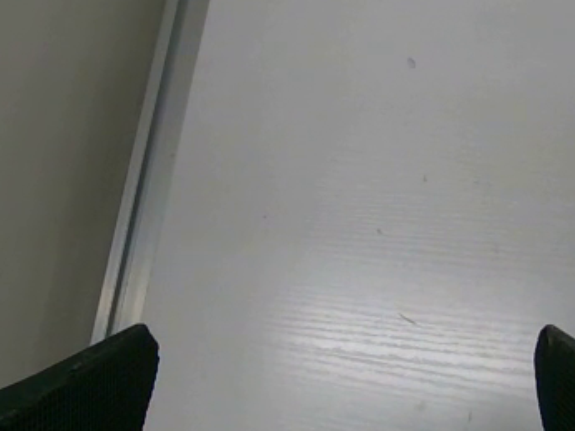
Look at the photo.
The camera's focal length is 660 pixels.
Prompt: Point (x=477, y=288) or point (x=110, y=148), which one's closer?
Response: Point (x=477, y=288).

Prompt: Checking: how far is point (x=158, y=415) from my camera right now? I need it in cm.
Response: Approximately 41.6 cm.

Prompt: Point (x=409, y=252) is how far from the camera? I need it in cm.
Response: Approximately 39.6 cm.

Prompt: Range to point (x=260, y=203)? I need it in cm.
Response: Approximately 43.4 cm.

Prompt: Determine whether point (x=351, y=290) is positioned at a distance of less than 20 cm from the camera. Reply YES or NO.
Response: NO.

